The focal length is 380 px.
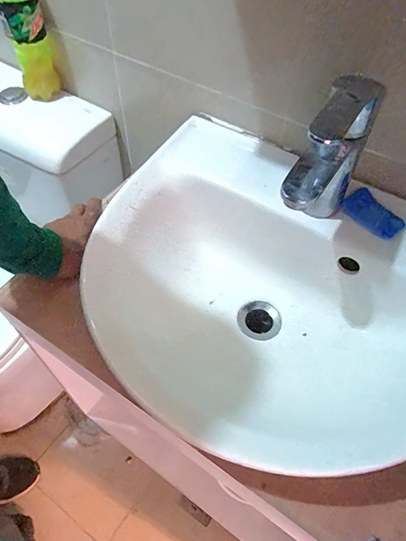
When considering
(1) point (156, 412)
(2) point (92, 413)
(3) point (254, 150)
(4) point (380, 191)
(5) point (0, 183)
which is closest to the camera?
(1) point (156, 412)

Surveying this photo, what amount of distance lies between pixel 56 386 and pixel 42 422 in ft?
0.35

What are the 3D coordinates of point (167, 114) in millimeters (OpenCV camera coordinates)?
(-72, -304, 790)

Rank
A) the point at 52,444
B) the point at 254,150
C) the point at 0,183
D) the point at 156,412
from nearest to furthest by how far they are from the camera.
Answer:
the point at 156,412
the point at 0,183
the point at 254,150
the point at 52,444

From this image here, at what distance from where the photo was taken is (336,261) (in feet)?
1.65

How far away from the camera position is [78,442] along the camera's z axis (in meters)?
1.07

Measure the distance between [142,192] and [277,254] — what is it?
208mm

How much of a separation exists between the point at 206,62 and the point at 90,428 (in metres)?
0.98

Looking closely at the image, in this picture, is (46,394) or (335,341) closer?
(335,341)

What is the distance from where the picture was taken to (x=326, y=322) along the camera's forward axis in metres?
0.54

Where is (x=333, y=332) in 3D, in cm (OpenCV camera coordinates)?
(18.0, 8.8, 53.1)

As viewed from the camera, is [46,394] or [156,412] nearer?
[156,412]

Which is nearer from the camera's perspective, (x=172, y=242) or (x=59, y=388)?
(x=172, y=242)

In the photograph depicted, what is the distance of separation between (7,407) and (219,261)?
877 mm

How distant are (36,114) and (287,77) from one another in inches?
25.79

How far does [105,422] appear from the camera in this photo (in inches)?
35.41

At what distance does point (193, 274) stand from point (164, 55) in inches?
12.61

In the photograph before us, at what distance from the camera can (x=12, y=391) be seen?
42.96 inches

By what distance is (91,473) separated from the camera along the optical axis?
1033 mm

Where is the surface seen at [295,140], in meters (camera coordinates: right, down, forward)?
(0.121, -0.168, 0.533)

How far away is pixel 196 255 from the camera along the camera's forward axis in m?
0.59

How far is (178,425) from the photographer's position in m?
0.35

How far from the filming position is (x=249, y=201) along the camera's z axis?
0.53 meters
